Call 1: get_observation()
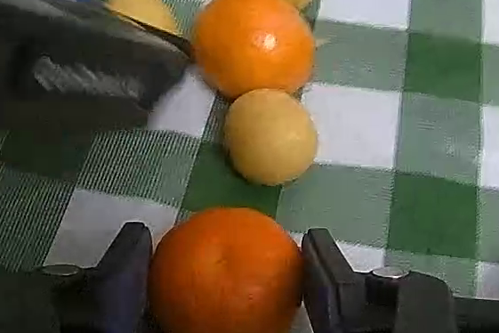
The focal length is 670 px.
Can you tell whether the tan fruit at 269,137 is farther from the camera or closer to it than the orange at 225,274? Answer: farther
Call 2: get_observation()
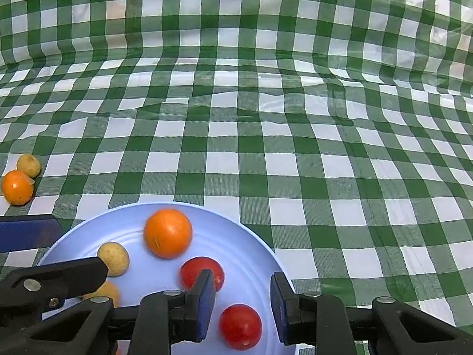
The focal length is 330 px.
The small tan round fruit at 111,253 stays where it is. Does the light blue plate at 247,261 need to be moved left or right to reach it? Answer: left
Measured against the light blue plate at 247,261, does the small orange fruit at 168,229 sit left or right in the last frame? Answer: left
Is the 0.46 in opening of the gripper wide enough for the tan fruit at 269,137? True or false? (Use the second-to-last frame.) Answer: false
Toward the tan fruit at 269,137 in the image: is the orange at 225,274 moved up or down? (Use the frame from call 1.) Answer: up
